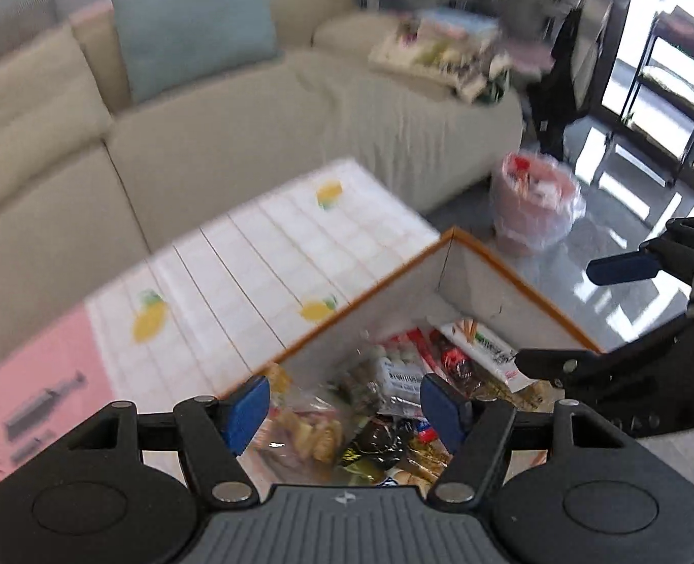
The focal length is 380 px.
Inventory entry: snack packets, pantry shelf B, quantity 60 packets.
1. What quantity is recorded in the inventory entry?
60 packets.
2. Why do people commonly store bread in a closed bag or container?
A closed bag or container slows the loss of moisture, which helps to keep the bread from drying out.
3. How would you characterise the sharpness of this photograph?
The photograph is rather soft, with noticeable blur across much of the scene.
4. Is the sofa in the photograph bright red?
No, it is beige.
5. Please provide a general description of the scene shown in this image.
The image shows a living area with a light-coloured sofa behind a surface covered by a patterned cloth. An open box holding assorted packaged items stands in front, with black gripper parts with blue pads reaching in from the edges. A lined waste bin stands on a shiny grey floor nearby.
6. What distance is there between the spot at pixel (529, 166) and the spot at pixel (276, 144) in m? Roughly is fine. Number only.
0.71
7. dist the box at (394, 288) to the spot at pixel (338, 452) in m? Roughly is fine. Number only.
0.17
